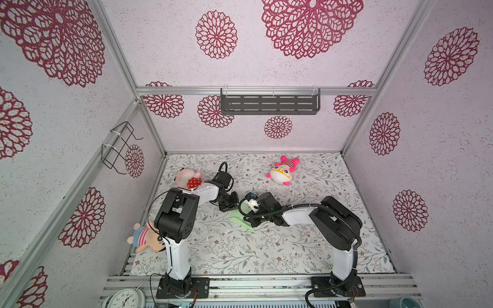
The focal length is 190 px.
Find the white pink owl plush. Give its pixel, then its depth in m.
(281, 173), 1.030 m
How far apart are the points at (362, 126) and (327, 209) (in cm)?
76.4
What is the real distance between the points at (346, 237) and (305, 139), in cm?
82.4
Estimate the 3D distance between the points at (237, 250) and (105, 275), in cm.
53.9
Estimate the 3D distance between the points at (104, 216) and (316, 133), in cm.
116.6
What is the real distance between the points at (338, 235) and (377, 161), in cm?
69.1
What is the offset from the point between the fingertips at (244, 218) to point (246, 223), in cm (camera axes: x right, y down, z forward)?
1.0, 1.9, -2.6
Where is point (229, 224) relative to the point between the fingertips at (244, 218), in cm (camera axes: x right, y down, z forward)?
-7.3, 2.6, -1.8
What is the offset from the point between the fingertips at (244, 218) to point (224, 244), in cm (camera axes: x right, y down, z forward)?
-8.8, 9.9, -7.5
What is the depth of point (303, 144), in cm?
126.3
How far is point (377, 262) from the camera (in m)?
0.819
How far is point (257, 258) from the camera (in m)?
0.830
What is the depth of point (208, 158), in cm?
121.4
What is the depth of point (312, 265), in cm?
81.5
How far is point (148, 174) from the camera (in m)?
1.102
